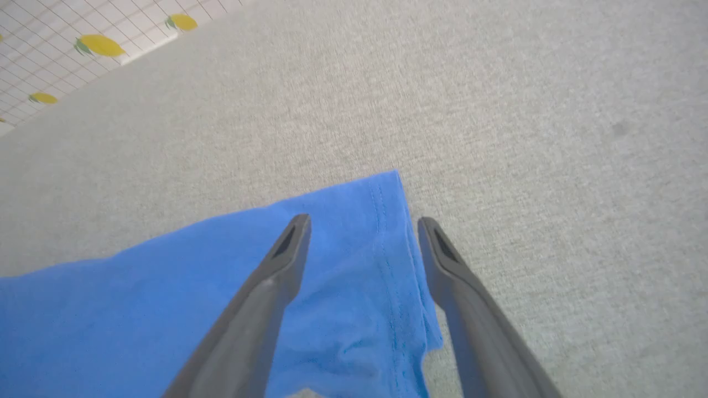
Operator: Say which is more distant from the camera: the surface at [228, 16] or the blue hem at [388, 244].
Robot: The surface at [228, 16] is more distant.
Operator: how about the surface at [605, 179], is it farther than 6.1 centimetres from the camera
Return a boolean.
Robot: True
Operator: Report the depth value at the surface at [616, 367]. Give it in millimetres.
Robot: Roughly 126 millimetres from the viewpoint.
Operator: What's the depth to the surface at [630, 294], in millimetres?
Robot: The camera is 134 millimetres from the surface at [630, 294].
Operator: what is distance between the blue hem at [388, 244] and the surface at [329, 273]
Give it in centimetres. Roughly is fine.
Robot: The distance is about 4 centimetres.
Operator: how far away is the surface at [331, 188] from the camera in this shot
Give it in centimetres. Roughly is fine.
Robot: The depth is 18 centimetres.
